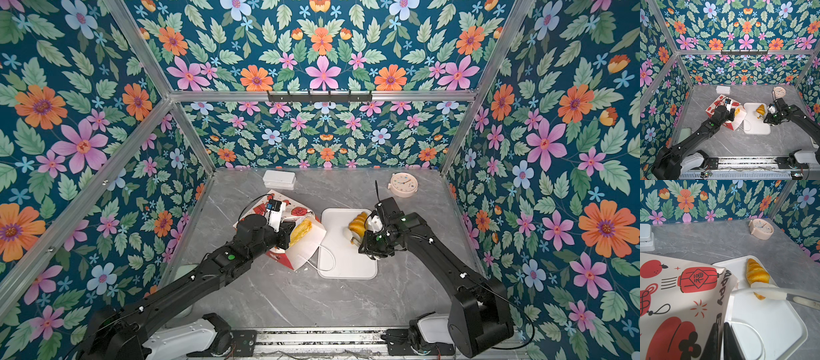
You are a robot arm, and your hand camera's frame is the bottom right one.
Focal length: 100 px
- far object the surface at (x=665, y=219) vs the surface at (x=774, y=197): surface at (x=774, y=197)
- range the surface at (x=665, y=219) to the surface at (x=725, y=186) (cm): 30.3
- the surface at (x=752, y=297) distance from viewpoint (cm): 33.5
